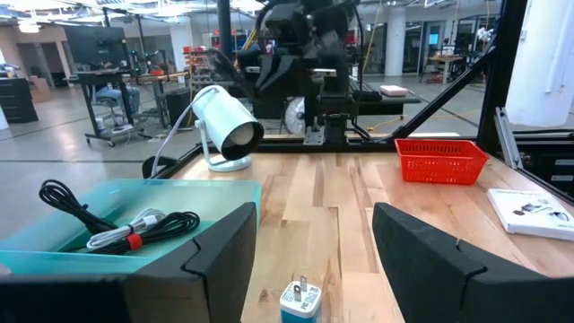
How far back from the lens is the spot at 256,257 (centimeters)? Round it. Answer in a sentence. Looking through the camera, the spot at 256,257 is about 43cm away.
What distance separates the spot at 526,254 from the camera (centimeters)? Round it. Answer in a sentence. Seen from the camera, the spot at 526,254 lies at a depth of 40cm.
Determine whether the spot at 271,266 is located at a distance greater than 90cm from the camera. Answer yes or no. No.
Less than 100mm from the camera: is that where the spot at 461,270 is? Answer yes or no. Yes.
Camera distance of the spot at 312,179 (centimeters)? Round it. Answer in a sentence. The camera is separated from the spot at 312,179 by 68cm.
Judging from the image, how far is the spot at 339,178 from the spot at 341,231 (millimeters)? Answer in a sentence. The spot at 341,231 lies at a distance from the spot at 339,178 of about 217mm.
